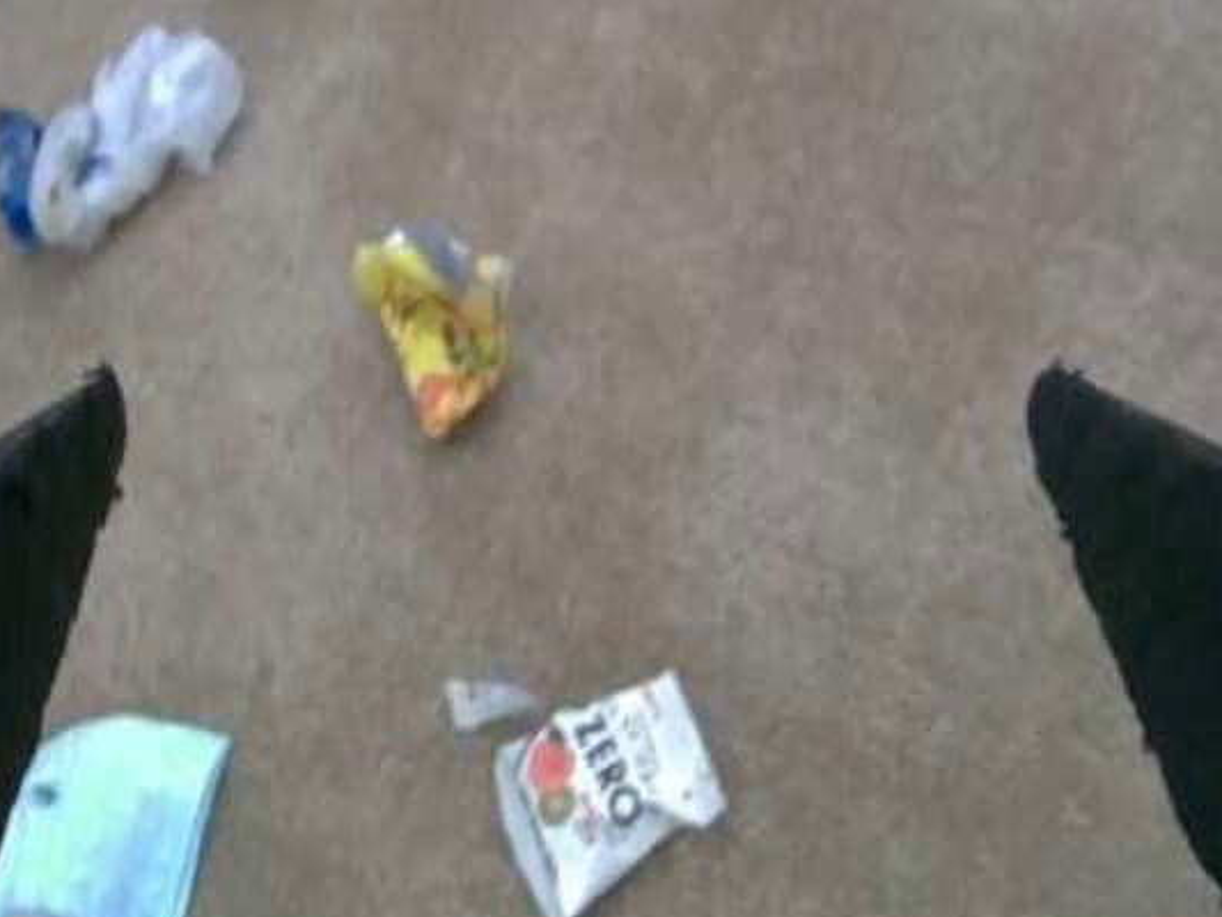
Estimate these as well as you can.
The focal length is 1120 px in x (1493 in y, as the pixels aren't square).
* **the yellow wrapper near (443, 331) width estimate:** 6 centimetres
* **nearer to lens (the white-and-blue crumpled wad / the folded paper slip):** the folded paper slip
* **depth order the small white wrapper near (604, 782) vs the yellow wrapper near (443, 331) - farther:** the yellow wrapper
